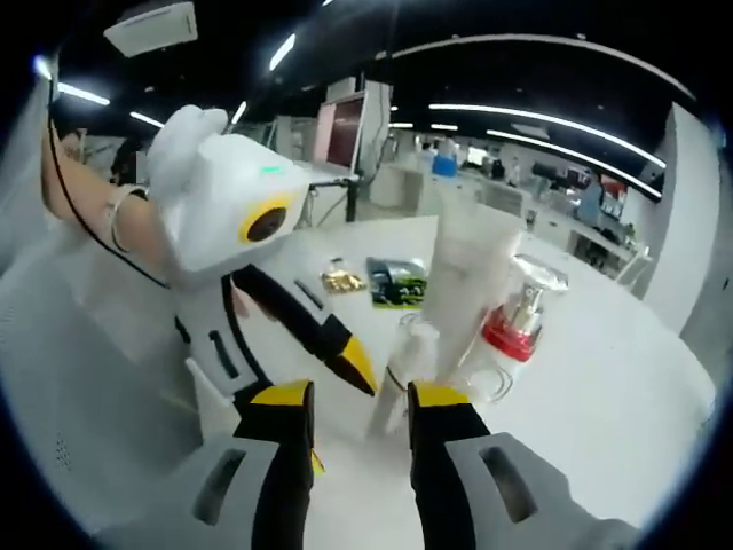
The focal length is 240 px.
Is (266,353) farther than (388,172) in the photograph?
No

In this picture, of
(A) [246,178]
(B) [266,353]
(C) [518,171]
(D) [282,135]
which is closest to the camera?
(A) [246,178]

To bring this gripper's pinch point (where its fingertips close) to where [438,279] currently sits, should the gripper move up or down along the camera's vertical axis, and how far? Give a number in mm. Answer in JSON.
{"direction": "up", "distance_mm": 54}

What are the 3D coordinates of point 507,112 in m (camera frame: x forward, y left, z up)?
(3.391, -2.911, 3.282)

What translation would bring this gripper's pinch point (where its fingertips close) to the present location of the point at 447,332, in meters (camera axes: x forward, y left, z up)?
(0.033, -0.048, 0.016)

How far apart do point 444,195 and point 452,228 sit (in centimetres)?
2.3

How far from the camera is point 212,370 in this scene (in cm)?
10.0

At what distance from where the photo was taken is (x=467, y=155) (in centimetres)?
435.6

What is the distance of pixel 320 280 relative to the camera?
1.315 feet

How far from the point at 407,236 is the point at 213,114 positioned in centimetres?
58.1

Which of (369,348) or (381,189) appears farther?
(381,189)

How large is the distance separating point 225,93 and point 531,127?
5.685m

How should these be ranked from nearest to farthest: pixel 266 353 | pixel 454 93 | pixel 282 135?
pixel 266 353 < pixel 454 93 < pixel 282 135

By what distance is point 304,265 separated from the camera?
0.443 m

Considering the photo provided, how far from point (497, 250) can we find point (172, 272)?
0.576 ft

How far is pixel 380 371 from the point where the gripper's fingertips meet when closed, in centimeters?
13.0

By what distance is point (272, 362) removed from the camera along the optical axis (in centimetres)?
24.2

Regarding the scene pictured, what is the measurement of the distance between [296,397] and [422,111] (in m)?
5.700

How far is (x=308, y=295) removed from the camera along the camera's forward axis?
0.535ft

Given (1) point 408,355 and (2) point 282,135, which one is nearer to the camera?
(1) point 408,355

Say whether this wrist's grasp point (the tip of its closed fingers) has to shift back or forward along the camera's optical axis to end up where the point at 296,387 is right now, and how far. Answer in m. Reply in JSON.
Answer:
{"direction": "back", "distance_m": 0.026}

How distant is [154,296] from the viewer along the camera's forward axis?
0.990 feet

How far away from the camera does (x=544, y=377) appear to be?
235 mm

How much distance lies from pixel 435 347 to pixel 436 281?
4.9cm

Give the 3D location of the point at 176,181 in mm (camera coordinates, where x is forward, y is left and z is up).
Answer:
(74, 78, 40)

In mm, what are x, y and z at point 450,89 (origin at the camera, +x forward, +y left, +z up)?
(3435, -1696, 3600)

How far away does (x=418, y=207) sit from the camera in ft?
9.772
